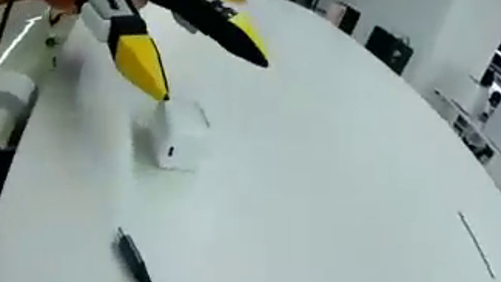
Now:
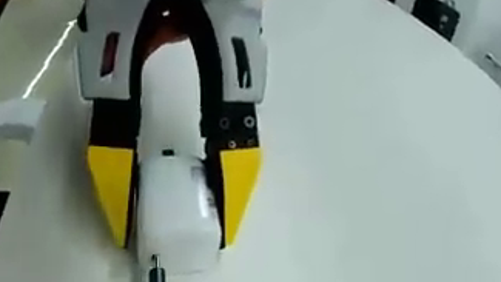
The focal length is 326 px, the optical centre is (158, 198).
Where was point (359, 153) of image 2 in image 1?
[295, 136]
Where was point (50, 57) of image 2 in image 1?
[11, 50]
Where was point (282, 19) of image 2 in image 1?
hidden
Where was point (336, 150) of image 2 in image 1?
[277, 131]
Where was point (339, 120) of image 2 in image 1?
[281, 113]
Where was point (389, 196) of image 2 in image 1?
[317, 167]
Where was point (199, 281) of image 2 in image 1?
[177, 194]
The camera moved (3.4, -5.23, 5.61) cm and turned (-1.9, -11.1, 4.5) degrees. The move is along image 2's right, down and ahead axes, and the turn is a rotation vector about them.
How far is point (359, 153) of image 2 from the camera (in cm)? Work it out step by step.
Same point in image 1: (295, 136)
Lens distortion: too large to triangulate
Estimated depth: about 22.8 cm
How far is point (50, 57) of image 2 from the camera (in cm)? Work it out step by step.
Same point in image 1: (11, 50)
Lens distortion: too large to triangulate
Estimated depth: about 205.6 cm
